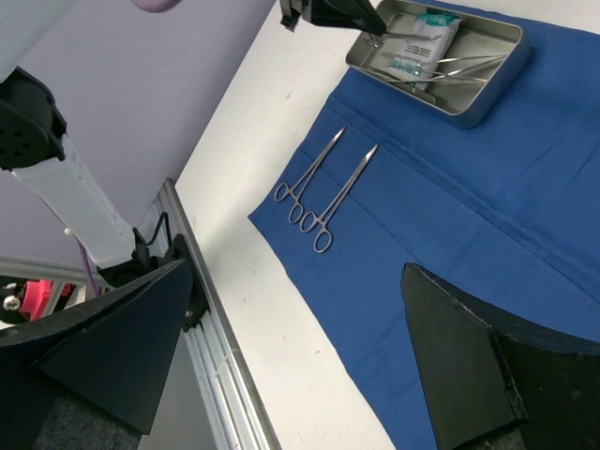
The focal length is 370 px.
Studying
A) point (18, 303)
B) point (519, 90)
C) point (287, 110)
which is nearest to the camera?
point (519, 90)

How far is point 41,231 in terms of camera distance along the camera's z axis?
78.5 centimetres

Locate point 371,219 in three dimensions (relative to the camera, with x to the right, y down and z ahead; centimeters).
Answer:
(6.9, -0.3, 39.5)

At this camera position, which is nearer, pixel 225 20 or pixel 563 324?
pixel 563 324

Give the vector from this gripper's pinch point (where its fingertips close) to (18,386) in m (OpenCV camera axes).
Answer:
(-0.044, 0.009, -0.087)

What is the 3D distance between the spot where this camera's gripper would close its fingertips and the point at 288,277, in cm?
32.6

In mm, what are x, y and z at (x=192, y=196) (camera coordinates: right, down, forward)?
(-230, -54, 740)

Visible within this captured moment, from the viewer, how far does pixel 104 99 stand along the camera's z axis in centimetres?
70.3

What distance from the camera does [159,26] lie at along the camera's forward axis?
0.675 metres

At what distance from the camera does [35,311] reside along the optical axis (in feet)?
4.269

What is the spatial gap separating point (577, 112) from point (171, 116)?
71.6 centimetres

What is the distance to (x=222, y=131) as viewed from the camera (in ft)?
2.348

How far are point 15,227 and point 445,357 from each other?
920 millimetres

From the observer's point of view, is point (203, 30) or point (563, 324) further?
point (203, 30)

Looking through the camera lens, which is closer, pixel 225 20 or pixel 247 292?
pixel 247 292

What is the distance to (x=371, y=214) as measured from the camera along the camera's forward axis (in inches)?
15.63

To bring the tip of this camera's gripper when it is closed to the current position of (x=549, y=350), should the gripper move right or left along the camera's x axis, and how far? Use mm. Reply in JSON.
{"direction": "right", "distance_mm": 47}

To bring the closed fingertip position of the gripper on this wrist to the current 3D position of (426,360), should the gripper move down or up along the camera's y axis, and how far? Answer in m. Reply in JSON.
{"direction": "down", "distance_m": 0.026}

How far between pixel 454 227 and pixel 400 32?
0.252m

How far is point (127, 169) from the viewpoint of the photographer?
0.802 meters

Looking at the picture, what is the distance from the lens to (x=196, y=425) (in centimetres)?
52.9

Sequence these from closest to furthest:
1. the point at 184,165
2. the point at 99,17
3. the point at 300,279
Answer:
1. the point at 300,279
2. the point at 99,17
3. the point at 184,165

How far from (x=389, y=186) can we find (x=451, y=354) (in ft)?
1.003

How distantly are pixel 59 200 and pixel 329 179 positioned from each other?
1.077 feet

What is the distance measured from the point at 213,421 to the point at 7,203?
60.3 centimetres

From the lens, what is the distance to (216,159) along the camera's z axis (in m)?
0.706

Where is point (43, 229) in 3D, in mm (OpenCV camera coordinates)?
(-568, 13, 785)
